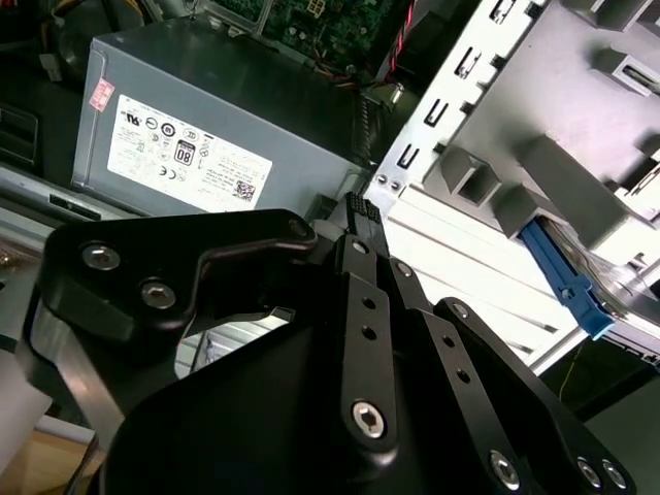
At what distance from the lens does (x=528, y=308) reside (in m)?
0.451

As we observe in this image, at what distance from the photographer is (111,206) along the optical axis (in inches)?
8.51

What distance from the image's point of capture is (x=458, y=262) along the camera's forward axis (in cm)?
42.2

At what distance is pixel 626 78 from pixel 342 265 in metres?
0.302

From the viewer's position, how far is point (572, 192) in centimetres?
27.5

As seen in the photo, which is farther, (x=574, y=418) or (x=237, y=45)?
(x=237, y=45)

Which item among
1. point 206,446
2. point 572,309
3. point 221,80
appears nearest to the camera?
point 206,446

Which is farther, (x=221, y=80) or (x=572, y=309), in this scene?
(x=572, y=309)

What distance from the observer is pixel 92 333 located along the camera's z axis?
0.069 meters

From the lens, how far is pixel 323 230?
0.133 metres

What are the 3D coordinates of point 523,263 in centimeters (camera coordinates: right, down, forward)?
(20.0, 1.9, 41.8)

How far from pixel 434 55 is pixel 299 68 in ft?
0.490

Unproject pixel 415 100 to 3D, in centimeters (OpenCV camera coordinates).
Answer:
(3.8, -6.4, 18.0)

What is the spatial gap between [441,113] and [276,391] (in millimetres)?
140

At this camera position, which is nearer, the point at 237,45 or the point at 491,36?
the point at 491,36

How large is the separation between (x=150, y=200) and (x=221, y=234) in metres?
0.144

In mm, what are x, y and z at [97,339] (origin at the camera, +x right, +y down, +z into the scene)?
(-40, 16, 70)

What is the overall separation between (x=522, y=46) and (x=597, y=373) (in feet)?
5.919

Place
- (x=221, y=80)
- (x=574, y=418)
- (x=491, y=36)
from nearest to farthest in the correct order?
(x=574, y=418), (x=491, y=36), (x=221, y=80)

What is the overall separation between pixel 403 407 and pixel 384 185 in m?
0.126

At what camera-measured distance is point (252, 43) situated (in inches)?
11.31

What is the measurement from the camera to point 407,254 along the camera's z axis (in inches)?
16.50

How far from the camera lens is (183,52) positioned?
21.4 cm
